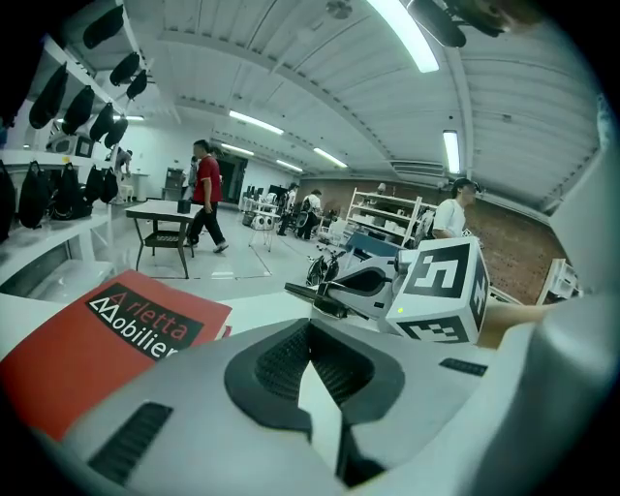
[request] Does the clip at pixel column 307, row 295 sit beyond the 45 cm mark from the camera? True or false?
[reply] false
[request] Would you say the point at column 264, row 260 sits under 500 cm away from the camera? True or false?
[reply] true
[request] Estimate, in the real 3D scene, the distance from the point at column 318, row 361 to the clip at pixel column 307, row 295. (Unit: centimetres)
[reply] ~15.4 cm
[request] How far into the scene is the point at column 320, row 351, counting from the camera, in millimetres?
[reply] ~90 mm
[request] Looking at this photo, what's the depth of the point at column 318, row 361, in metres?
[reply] ~0.090 m
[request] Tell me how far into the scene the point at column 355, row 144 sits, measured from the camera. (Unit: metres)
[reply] ~3.225 m
